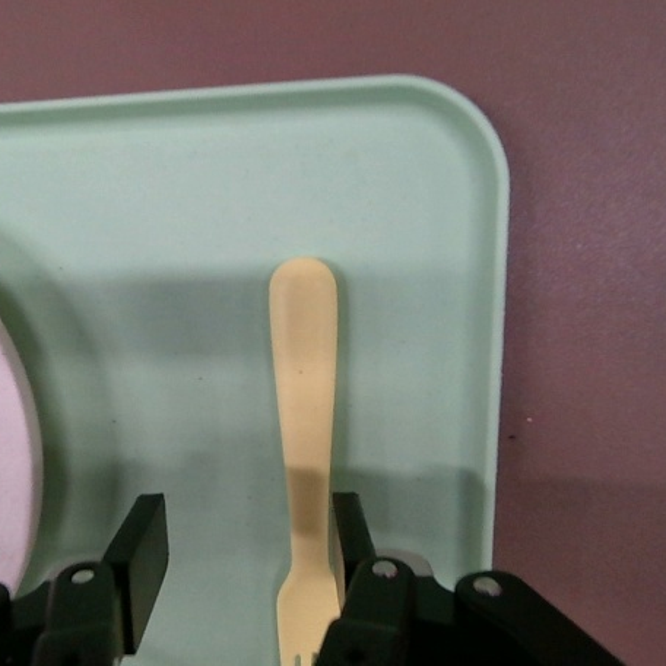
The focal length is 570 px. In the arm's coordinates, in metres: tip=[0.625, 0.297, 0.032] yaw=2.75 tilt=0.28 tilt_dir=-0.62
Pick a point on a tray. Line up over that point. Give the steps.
Tray: pixel (124, 227)
Going straight down, the gripper lands at: (279, 484)
Gap right in the image ≈ -0.055 m
Gap up in the image ≈ 0.092 m
Image right, in the arm's axes = (cos(yaw), sin(yaw)) = (cos(2.75), sin(2.75)) = (-0.924, 0.382)
Image up, in the arm's axes = (-sin(yaw), cos(yaw)) = (-0.382, -0.924)
Move = gap right × image right + gap up × image up = -0.055 × (-0.924, 0.382) + 0.092 × (-0.382, -0.924) = (0.016, -0.106) m
Goal = tip + move = (0.625, 0.297) + (0.016, -0.106) = (0.641, 0.191) m
Length of the move = √(0.016² + (-0.106)²) = 0.107 m
Lined up before moving (within 0.02 m)? 0.107 ≥ 0.02, so no
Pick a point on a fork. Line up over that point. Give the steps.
Fork: pixel (303, 286)
Going straight down, the gripper lands at: (279, 484)
Gap right in the image ≈ 0.012 m
Gap up in the image ≈ 0.069 m
Image right, in the arm's axes = (cos(yaw), sin(yaw)) = (cos(2.75), sin(2.75)) = (-0.924, 0.382)
Image up, in the arm's axes = (-sin(yaw), cos(yaw)) = (-0.382, -0.924)
Move = gap right × image right + gap up × image up = 0.012 × (-0.924, 0.382) + 0.069 × (-0.382, -0.924) = (-0.037, -0.059) m
Goal = tip + move = (0.625, 0.297) + (-0.037, -0.059) = (0.588, 0.238) m
Length of the move = √((-0.037)² + (-0.059)²) = 0.070 m
Lined up before moving (within 0.02 m)? 0.070 ≥ 0.02, so no
